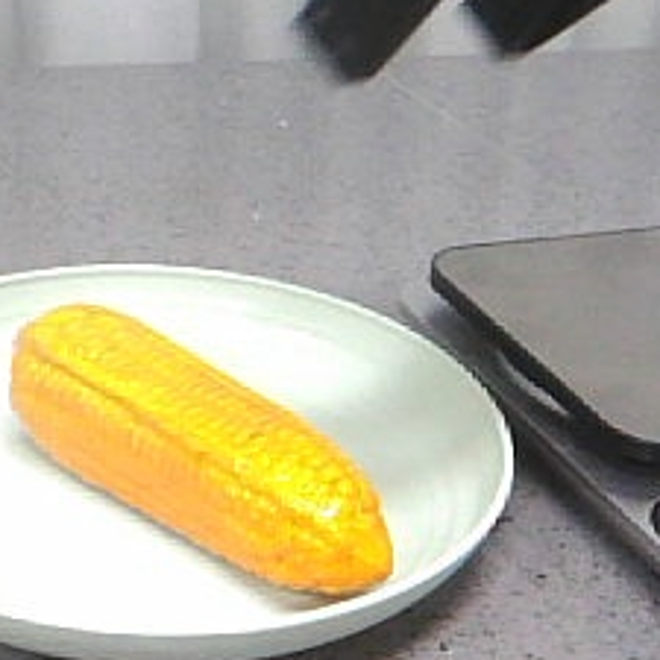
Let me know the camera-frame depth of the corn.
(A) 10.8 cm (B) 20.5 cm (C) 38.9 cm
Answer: C
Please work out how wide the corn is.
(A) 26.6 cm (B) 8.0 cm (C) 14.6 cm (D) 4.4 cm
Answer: D
